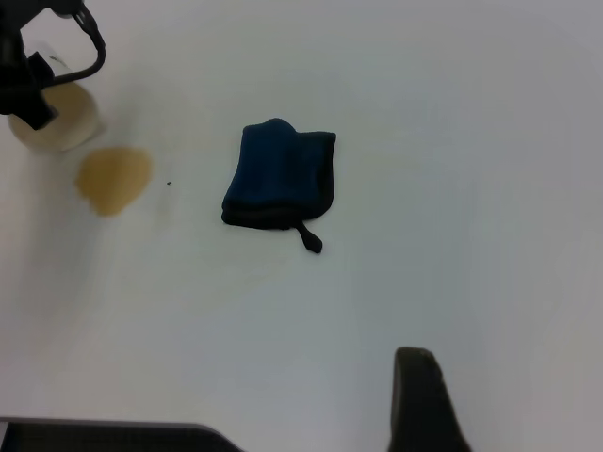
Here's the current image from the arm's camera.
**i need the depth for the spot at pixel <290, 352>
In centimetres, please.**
48.3 centimetres

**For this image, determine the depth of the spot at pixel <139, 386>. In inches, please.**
18.9 inches

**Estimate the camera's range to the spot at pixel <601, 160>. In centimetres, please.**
56.0 centimetres

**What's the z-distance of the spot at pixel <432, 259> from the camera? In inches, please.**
20.4 inches

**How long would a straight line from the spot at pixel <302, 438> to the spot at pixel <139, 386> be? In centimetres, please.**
14.3 centimetres

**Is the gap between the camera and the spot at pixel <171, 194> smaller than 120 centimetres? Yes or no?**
yes

